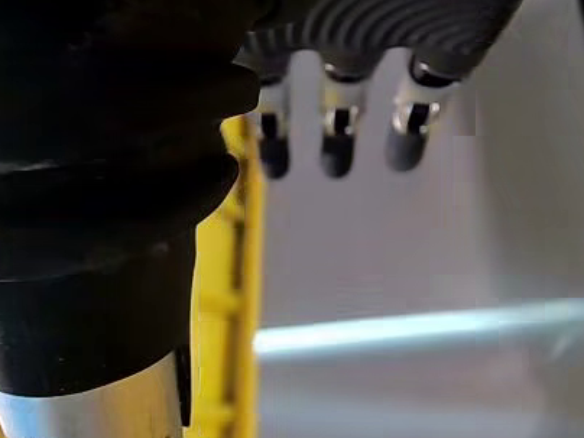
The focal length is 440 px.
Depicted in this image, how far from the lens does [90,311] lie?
0.07 metres

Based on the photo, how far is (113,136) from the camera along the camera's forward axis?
53 mm

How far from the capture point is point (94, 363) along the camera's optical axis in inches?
2.84

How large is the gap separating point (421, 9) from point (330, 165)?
0.12 m

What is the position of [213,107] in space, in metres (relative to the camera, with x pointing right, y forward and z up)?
(-0.012, 0.065, 0.017)

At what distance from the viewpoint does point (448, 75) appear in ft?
0.41

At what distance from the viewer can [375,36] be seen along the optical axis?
9.8cm

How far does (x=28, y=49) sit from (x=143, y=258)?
0.109ft

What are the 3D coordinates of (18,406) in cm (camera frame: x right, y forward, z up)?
(-4.7, 7.3, -3.2)

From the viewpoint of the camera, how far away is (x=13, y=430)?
0.251 ft

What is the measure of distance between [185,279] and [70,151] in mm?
34

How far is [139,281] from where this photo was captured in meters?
0.07

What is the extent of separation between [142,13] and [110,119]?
0.042 feet

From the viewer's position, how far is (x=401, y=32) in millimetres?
97

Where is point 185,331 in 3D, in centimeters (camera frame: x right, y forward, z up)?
(-2.1, 8.5, -2.2)

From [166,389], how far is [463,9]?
0.320ft

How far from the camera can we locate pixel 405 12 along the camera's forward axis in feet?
0.29
